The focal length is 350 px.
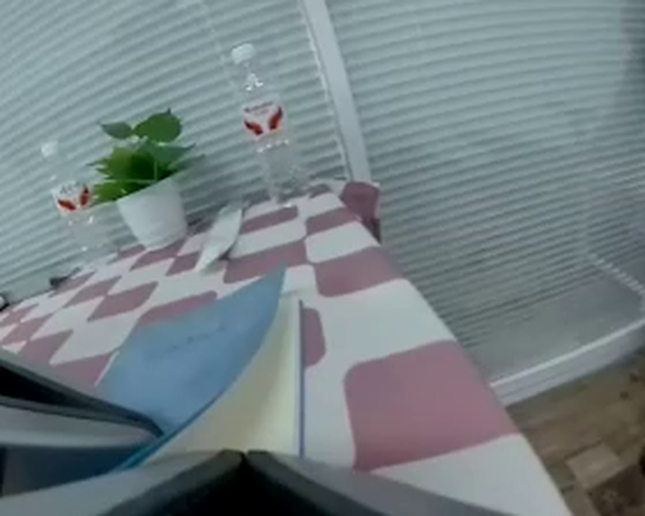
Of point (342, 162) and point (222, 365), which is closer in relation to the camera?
point (222, 365)

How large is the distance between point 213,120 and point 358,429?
22.07 inches

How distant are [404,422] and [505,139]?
0.689 meters

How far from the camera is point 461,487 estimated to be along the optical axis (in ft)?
0.372

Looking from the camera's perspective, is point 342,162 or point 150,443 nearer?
point 150,443

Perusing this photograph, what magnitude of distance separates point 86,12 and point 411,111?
59.8 cm

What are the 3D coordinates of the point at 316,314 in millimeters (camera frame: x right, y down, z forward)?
(-3, 39, 239)

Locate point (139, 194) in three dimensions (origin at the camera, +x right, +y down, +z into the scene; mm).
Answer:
(-258, -95, 448)

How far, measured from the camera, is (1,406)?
0.065 meters

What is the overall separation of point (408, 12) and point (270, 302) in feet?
1.903

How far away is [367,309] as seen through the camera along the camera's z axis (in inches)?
9.06

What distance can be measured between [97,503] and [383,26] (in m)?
0.684

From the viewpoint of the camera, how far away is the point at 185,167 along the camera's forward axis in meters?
0.486

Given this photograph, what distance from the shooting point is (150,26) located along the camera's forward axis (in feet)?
1.576

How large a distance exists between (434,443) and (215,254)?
1.012ft

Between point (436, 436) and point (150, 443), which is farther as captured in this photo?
point (436, 436)

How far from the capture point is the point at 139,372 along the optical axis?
0.673ft

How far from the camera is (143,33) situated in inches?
18.97

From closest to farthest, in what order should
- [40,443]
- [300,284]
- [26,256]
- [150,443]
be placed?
[40,443] → [150,443] → [300,284] → [26,256]

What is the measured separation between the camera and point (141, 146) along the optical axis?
466mm

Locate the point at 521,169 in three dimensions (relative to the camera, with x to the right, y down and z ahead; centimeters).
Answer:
(41.7, -18.3, 69.9)

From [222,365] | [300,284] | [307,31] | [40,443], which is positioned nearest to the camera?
[40,443]

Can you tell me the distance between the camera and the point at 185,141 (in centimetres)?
56.6
